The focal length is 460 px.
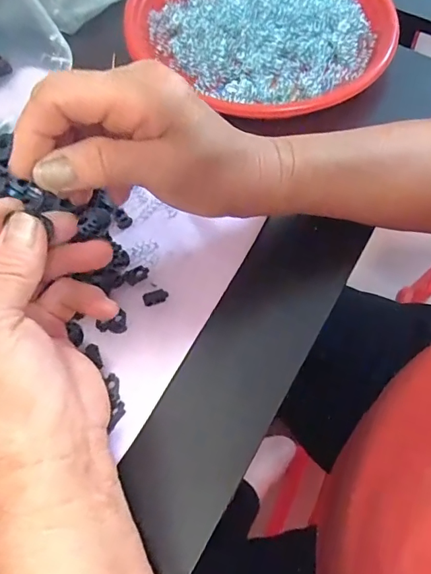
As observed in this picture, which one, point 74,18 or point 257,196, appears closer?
point 257,196

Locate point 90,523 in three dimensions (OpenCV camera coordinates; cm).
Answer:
(-4.8, 9.4, 20.8)

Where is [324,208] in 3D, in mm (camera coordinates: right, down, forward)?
(68, -50, 276)

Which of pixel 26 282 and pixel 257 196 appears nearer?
pixel 26 282

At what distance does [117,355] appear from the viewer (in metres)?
0.307

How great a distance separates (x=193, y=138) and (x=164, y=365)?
15.0cm

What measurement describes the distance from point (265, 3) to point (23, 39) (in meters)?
0.200

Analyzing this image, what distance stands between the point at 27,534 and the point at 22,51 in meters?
0.355

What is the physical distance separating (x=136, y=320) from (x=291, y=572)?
27.9cm

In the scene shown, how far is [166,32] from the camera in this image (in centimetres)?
41.3

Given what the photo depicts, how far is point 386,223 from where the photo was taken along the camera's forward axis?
29.9cm

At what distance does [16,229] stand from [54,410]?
3.32 inches

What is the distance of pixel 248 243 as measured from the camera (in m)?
0.320

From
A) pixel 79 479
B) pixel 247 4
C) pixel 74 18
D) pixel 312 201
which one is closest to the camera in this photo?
pixel 79 479

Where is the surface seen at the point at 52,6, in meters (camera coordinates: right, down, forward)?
(-0.143, -0.251, 0.417)

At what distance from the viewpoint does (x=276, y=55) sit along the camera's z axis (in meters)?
0.381

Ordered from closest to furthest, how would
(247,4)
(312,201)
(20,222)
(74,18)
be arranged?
(20,222)
(312,201)
(247,4)
(74,18)

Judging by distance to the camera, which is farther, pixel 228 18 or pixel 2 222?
pixel 228 18

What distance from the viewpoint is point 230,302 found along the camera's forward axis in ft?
1.132

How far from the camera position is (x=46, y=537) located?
0.199 m

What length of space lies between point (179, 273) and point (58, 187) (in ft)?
0.369

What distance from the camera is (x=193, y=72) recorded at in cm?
39.2

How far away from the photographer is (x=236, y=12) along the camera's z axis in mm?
393
